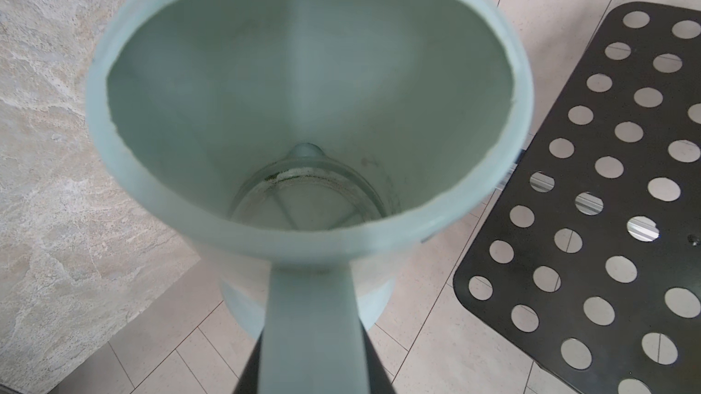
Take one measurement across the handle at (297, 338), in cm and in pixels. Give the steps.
Real size: about 1.8 cm
Endpoints: (262, 338), (362, 338)
Size in the image = 362 - 262 = 100 px
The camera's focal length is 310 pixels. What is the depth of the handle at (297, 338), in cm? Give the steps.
Distance from the camera = focal length * real size / size in the image = 310 * 1.8 / 100 = 5.6 cm
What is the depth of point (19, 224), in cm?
27.6
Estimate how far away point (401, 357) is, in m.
0.422
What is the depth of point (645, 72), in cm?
34.2
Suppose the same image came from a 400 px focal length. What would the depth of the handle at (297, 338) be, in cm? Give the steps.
Distance from the camera = focal length * real size / size in the image = 400 * 1.8 / 100 = 7.2 cm
